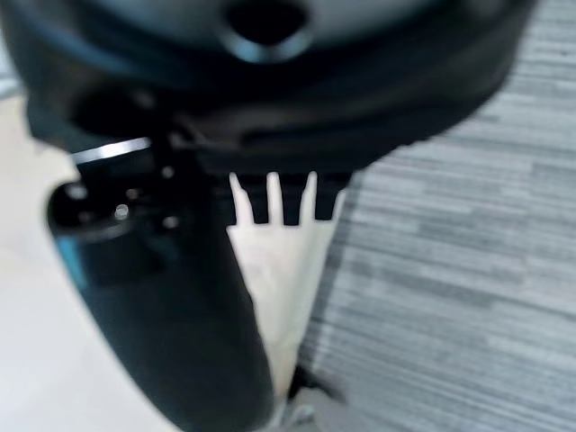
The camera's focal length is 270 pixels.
[request] Find the distance between point column 425, row 342 and the camera. In centimeters, please. Return JSON.
[reply] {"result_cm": 53.8}
[request] What is the distance between the camera and point column 165, row 278? In centimeters, please. Return JSON.
[reply] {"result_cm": 7.0}
[request] Please report the distance between the lens and point column 257, row 146. In centimeters, please. Return JSON.
[reply] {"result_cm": 6.5}
[request] Which is more close to camera, point column 205, row 274 or point column 538, row 60? Return JSON.
[reply] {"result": "point column 205, row 274"}
[request] From the camera, how far is point column 337, row 332? In centimeters, please. Return JSON.
[reply] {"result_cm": 57.9}
[request] Find the depth of point column 459, row 249. In centimeters, please. Return JSON.
[reply] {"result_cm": 58.0}
[request] Based on this photo, what's the distance between point column 165, row 278 and point column 538, row 60? In centimeters, please. Return JSON.
[reply] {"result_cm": 102.5}
